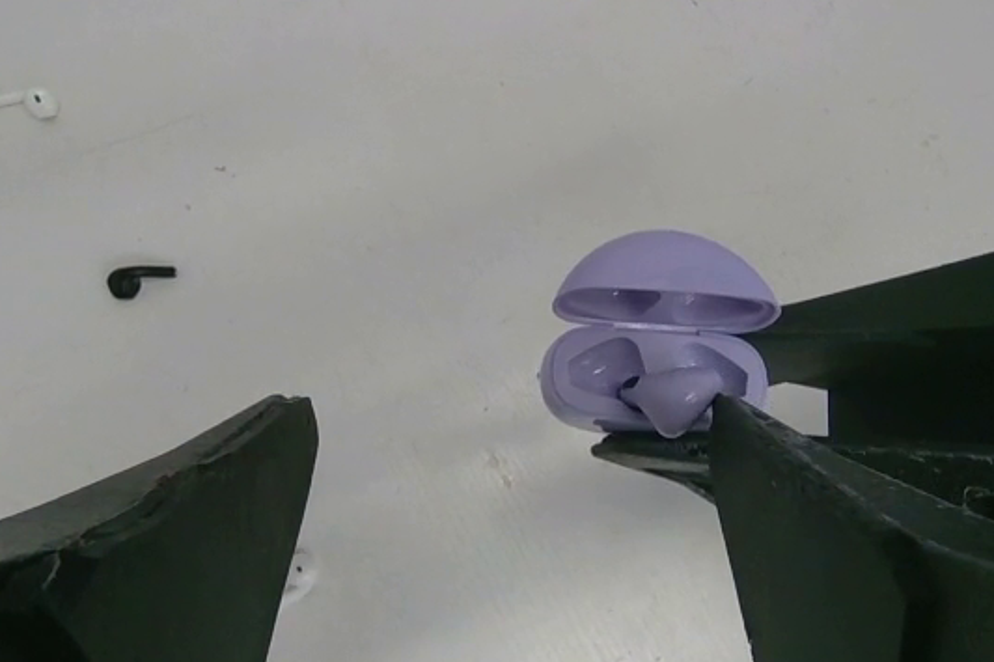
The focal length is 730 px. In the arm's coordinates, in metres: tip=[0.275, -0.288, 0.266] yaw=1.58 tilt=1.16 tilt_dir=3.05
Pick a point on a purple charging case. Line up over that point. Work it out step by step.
Purple charging case: pixel (664, 297)
Spot straight below the gripper: (408, 479)
Gap right in the image ≈ 0.030 m
Gap up in the image ≈ 0.023 m
Image right, in the arm's axes = (cos(yaw), sin(yaw)) = (cos(1.58), sin(1.58)) = (-0.009, 1.000)
Image up, in the arm's axes = (-sin(yaw), cos(yaw)) = (-1.000, -0.009)
Move = gap right · image right + gap up · image up = 0.030 · (-0.009, 1.000) + 0.023 · (-1.000, -0.009) = (-0.023, 0.030) m
Goal = tip + move = (0.275, -0.288) + (-0.023, 0.030) = (0.252, -0.258) m
Length of the move = √((-0.023)² + 0.030²) = 0.038 m
Lined up already (within 0.02 m)? 0.038 ≥ 0.02, so no
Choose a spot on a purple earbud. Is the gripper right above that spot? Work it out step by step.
Purple earbud: pixel (674, 398)
Spot straight below the gripper: (408, 479)
Gap right in the image ≈ 0.034 m
Gap up in the image ≈ 0.004 m
Image right, in the arm's axes = (cos(yaw), sin(yaw)) = (cos(1.58), sin(1.58)) = (-0.009, 1.000)
Image up, in the arm's axes = (-sin(yaw), cos(yaw)) = (-1.000, -0.009)
Move = gap right · image right + gap up · image up = 0.034 · (-0.009, 1.000) + 0.004 · (-1.000, -0.009) = (-0.004, 0.034) m
Goal = tip + move = (0.275, -0.288) + (-0.004, 0.034) = (0.271, -0.254) m
Length of the move = √((-0.004)² + 0.034²) = 0.034 m
Lined up (within 0.02 m)? 0.034 ≥ 0.02, so no
